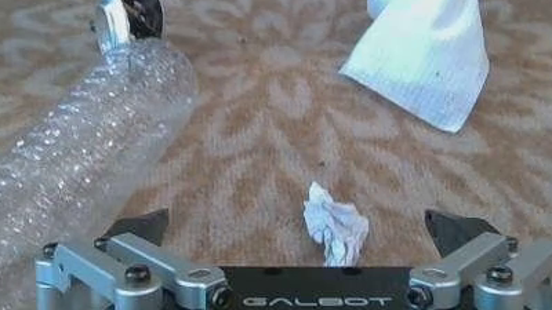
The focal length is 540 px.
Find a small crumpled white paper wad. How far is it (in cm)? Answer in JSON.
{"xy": [334, 223], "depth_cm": 27.0}
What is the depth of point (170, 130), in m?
0.313
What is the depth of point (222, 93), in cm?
37.2
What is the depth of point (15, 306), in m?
0.224
